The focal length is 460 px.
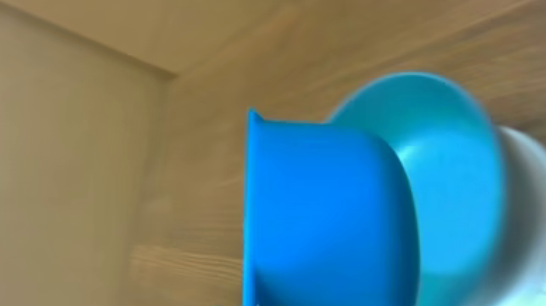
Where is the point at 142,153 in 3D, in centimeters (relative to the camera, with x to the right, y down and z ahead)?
(-28.8, 0.2, 100.6)

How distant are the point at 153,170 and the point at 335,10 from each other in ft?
1.880

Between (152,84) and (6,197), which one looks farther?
(152,84)

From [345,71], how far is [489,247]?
1.097 feet

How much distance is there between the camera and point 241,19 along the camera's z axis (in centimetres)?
74.8

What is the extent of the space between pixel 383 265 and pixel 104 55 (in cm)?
96.5

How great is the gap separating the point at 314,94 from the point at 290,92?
0.055m

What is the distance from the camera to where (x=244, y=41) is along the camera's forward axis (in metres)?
0.768

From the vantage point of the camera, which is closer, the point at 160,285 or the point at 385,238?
the point at 385,238

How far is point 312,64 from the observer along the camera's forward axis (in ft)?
1.886

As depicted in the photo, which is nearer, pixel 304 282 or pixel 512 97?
pixel 304 282

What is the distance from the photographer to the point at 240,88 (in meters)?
0.730

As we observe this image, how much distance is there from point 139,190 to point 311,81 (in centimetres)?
57.1

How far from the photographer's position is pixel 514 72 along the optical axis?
1.133ft

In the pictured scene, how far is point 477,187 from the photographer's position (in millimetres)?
297

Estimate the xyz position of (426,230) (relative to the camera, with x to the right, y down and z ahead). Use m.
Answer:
(0.107, 0.054, 0.324)

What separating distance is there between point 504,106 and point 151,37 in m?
0.679

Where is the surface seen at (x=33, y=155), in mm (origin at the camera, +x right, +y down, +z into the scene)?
(-462, 4, 870)

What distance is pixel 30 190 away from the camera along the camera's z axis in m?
0.865

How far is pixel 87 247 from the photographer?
0.929m

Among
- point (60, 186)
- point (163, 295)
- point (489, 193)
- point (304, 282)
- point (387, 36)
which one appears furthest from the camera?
point (60, 186)

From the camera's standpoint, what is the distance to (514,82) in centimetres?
34.3

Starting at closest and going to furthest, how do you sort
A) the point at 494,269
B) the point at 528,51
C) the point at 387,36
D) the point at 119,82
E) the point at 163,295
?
1. the point at 494,269
2. the point at 528,51
3. the point at 387,36
4. the point at 163,295
5. the point at 119,82
